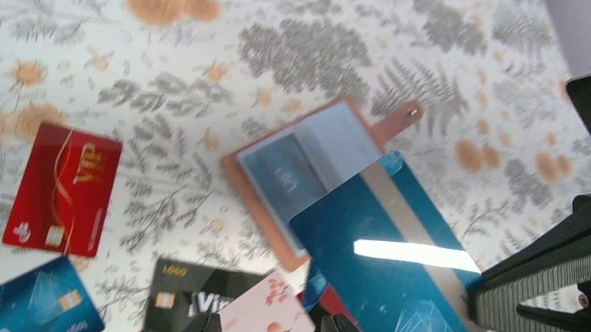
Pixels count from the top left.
If the arm carries something sideways from the blue card seen at [34, 315] to the black card seen at [193, 289], which direction does it move across the picture, left or right? right
If the black card seen at [193, 289] is handed over to where the blue card seen at [34, 315] sits, which way does it travel in the image, left or right? left
If this image loads line by line from the bottom up, which of the credit card seen at [57, 215] or the black card seen at [193, 289] appears on screen first? the black card
If the credit card seen at [57, 215] were pushed sideways toward the image's middle, would it go right or left? right
Which side should I shove the credit card seen at [57, 215] from, left or right, so it slides out of the frame across the closer side edge? right
